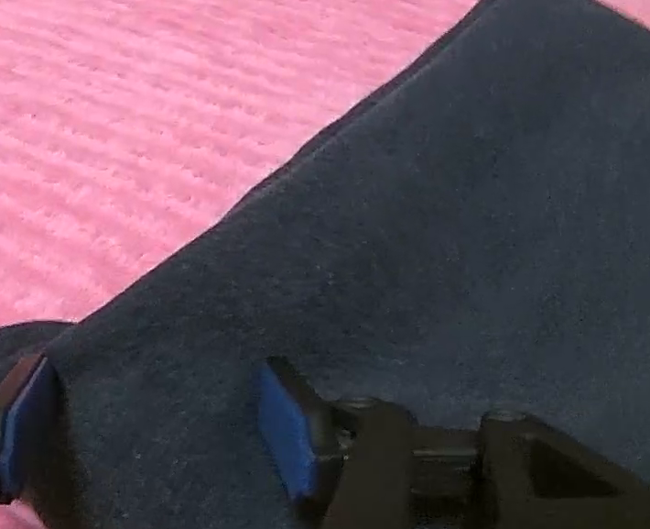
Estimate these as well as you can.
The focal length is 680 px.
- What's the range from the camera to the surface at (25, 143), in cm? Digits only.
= 28.5
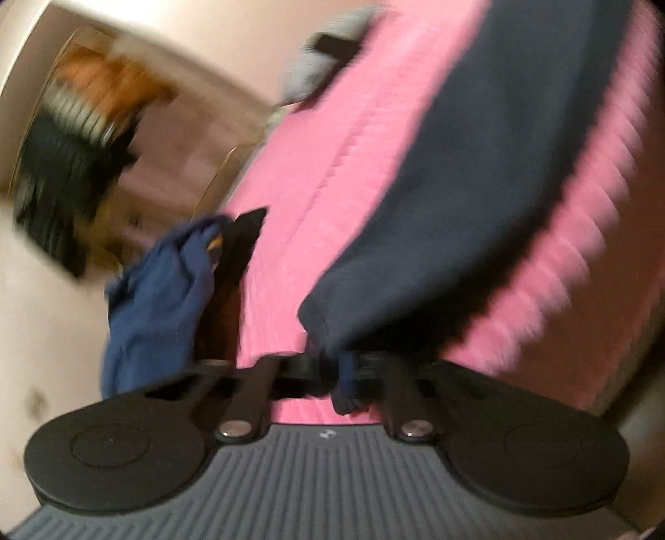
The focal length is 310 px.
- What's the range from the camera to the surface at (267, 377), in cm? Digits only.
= 8.7
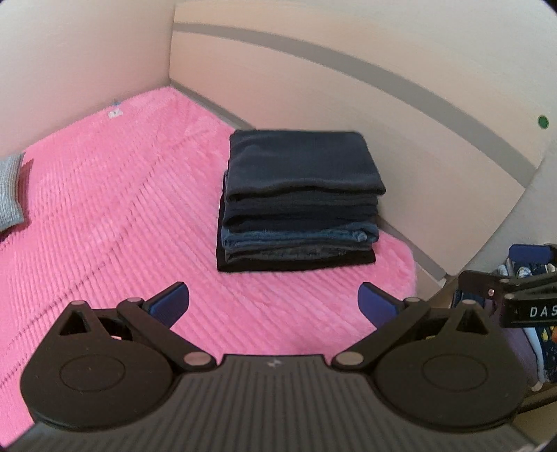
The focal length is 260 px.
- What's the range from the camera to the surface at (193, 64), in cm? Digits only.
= 99.2
